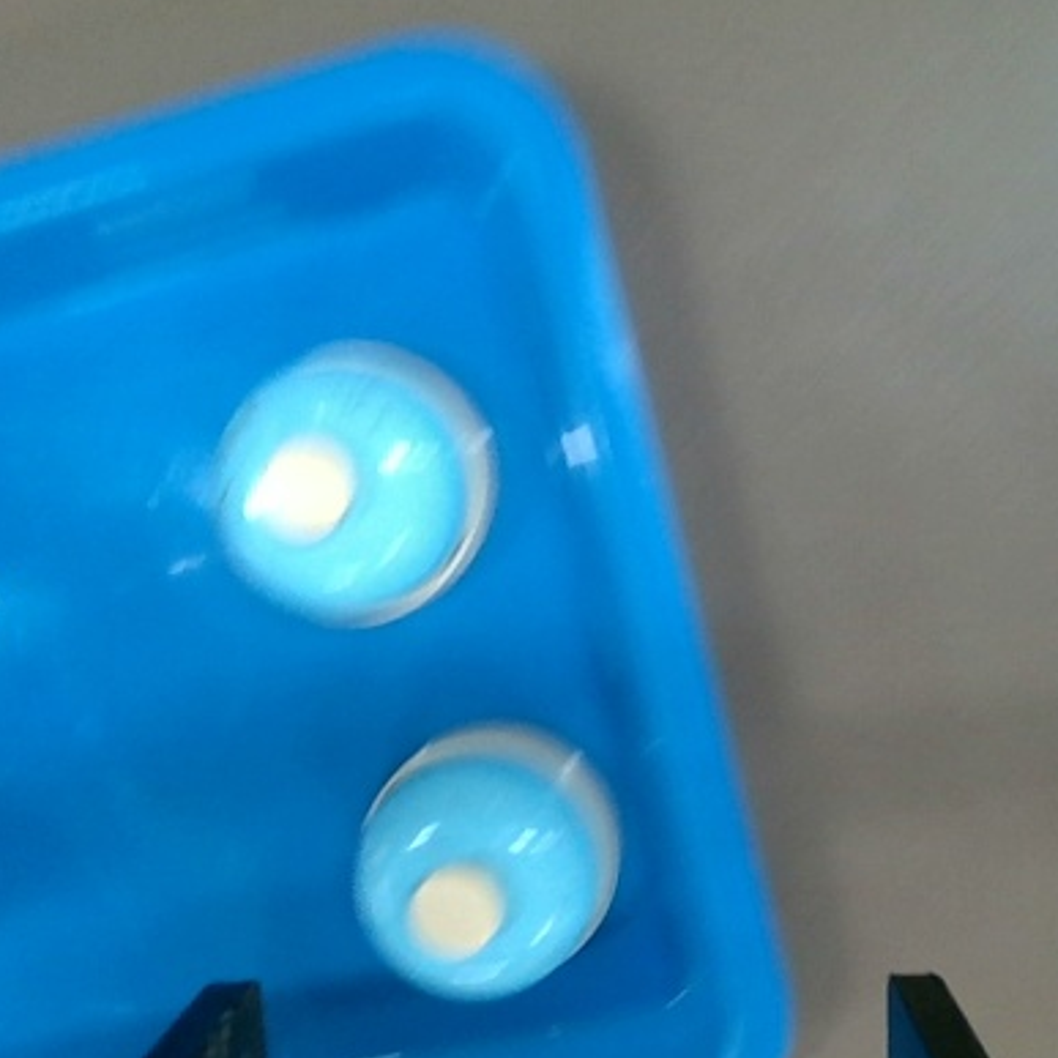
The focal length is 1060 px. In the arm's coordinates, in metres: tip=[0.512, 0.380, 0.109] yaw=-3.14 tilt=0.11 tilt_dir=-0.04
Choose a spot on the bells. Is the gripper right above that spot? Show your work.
Bells: pixel (348, 482)
Spot straight below the gripper: (645, 796)
Offset right in the image ≈ -0.059 m
Offset up in the image ≈ 0.080 m
Image right, in the arm's axes = (cos(yaw), sin(yaw)) = (cos(-3.14), sin(-3.14)) = (-1.000, -0.002)
Image up, in the arm's axes = (-sin(yaw), cos(yaw)) = (0.002, -1.000)
Move = offset right · image right + offset up · image up = -0.059 · (-1.000, -0.002) + 0.080 · (0.002, -1.000) = (0.059, -0.080) m
New position = tip + move = (0.512, 0.380) + (0.059, -0.080) = (0.571, 0.300) m
Distance to move = √(0.059² + (-0.080)²) = 0.099 m
Lined up (within 0.02 m)? 0.099 ≥ 0.02, so no
